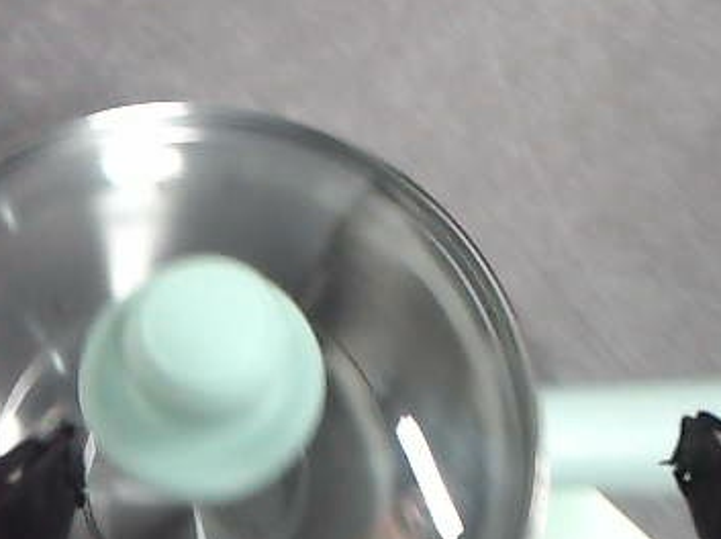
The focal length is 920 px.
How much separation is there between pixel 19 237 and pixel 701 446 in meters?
0.173

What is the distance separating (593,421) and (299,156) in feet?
0.356

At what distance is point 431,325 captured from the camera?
0.242 m

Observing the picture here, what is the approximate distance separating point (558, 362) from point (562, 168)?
0.328ft

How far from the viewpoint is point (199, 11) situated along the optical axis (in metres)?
0.444

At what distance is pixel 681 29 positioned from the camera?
0.493m

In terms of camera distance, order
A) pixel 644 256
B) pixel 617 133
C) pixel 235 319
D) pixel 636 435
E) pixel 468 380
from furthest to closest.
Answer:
pixel 617 133
pixel 644 256
pixel 636 435
pixel 468 380
pixel 235 319

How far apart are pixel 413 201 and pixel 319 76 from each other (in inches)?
8.04

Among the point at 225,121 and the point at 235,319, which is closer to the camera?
the point at 235,319

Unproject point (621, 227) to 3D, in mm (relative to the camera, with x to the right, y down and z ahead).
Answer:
(122, -20, 429)

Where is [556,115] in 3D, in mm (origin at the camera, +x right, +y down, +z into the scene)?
(97, -76, 452)

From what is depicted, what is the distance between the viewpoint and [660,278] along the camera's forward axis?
0.420 meters

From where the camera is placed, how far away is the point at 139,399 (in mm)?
185

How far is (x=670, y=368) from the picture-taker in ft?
1.311

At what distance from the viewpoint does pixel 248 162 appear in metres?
0.252

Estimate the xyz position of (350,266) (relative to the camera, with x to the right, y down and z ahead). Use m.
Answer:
(-0.003, -0.001, 0.254)

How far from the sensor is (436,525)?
21.9 centimetres

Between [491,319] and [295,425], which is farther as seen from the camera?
[491,319]

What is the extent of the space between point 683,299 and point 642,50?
0.474 ft

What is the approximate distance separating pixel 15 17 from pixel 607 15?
0.977 feet

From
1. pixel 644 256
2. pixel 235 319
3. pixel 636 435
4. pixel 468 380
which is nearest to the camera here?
pixel 235 319

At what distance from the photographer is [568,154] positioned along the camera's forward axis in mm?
443

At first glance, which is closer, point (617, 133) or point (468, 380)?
point (468, 380)
